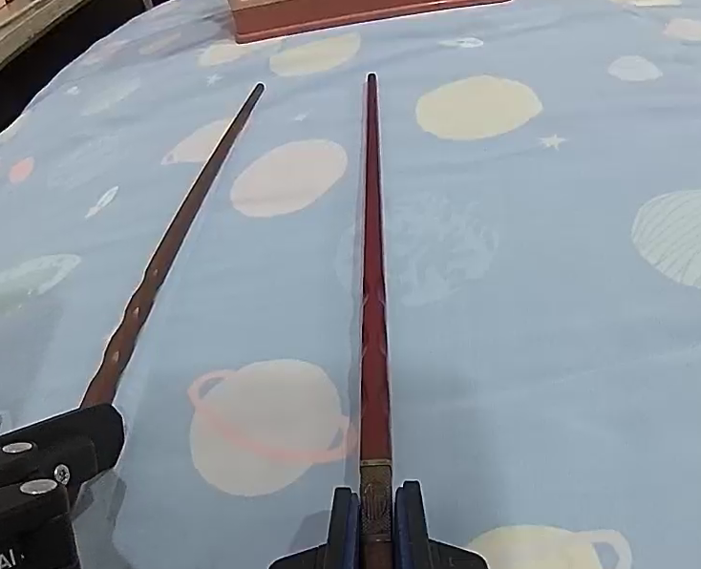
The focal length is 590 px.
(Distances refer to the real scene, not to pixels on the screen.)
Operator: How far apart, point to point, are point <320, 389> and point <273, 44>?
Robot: The distance is about 26.6 centimetres.
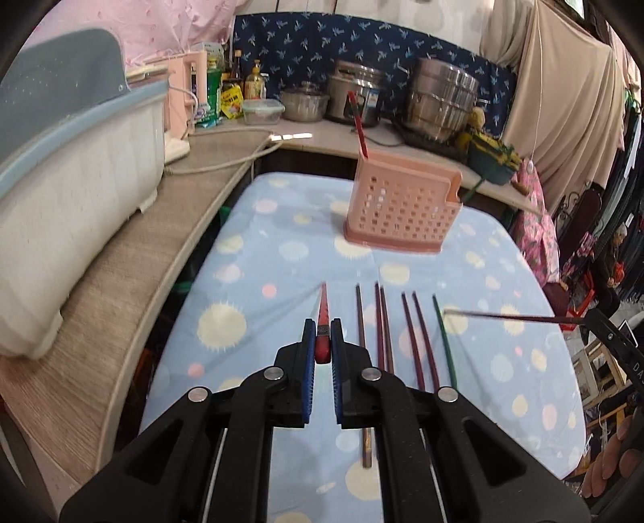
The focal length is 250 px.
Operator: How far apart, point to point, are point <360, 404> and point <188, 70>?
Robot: The distance is about 71.7 centimetres.
